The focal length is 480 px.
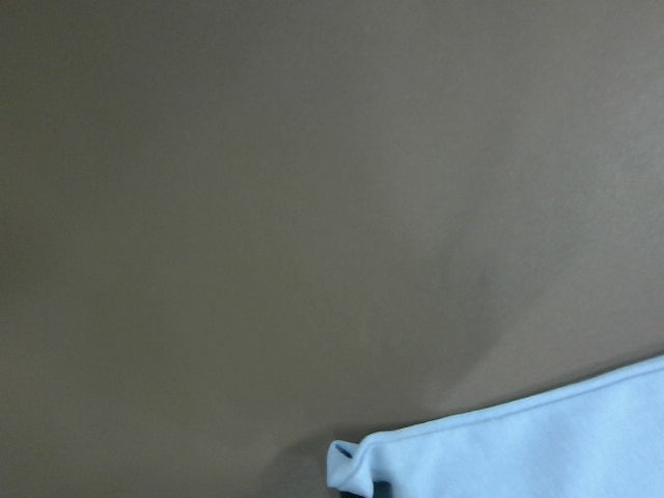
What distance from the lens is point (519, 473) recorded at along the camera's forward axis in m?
0.17

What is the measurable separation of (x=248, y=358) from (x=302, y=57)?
0.328ft

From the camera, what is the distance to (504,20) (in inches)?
6.38

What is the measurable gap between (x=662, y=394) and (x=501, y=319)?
0.213 feet

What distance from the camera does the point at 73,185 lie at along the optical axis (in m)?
0.15

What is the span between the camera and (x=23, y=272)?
0.15m

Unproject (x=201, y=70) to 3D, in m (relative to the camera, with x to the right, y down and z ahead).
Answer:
(-0.042, -0.058, 0.155)

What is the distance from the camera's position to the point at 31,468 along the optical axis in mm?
154

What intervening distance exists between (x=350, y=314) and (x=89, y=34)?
0.12 m

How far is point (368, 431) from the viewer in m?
0.16

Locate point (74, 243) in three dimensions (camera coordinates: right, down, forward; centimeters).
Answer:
(-8.2, -0.3, 15.3)

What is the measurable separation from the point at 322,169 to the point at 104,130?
7.0cm

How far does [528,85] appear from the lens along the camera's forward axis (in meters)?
0.16

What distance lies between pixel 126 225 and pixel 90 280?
21 millimetres

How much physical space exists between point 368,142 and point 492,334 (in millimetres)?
77

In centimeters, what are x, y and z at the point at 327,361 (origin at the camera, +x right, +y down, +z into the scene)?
(-0.2, 3.6, 16.0)

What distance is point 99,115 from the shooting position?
15.3 cm

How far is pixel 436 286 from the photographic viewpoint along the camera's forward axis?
0.16 m
